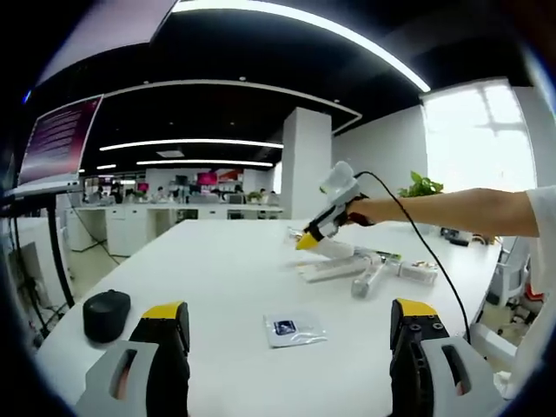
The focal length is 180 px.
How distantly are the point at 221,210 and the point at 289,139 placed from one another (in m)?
1.81

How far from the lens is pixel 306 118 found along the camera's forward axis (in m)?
2.92

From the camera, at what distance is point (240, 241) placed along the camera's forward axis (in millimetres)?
576

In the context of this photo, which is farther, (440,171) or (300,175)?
(300,175)

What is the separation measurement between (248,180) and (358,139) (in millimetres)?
3218

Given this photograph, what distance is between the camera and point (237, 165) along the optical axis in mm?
5233

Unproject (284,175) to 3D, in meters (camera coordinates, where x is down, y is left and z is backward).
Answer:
(-0.786, 0.026, -3.306)

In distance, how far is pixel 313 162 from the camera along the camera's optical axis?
3.02 metres

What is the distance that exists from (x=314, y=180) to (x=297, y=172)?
0.32m

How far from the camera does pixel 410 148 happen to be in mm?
2178

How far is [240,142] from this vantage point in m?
4.42

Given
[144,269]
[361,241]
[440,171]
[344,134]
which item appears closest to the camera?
[144,269]

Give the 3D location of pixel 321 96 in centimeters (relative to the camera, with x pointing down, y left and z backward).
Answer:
(-203.9, -58.6, -254.2)

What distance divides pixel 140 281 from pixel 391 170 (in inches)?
126.82

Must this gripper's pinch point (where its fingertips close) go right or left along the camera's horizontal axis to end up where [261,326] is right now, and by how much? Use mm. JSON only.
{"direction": "left", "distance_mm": 25}

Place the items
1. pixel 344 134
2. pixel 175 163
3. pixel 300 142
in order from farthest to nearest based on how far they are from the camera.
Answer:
pixel 175 163 → pixel 344 134 → pixel 300 142

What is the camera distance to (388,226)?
114.8cm

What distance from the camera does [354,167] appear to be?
3.52 metres

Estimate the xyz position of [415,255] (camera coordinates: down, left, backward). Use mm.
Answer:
(115, -403, -458)

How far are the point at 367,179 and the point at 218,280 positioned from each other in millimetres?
3437

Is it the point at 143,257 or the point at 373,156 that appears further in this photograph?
the point at 373,156

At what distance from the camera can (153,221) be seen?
225.0cm

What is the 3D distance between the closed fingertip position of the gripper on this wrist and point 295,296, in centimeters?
15.0

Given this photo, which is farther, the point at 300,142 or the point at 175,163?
the point at 175,163

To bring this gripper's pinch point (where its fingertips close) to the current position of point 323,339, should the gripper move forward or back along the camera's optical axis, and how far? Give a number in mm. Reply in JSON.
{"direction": "forward", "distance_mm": 39}

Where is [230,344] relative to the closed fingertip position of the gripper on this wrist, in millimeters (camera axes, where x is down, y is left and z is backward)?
(76, 53, -23)

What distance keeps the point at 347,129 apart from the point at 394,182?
1880 millimetres
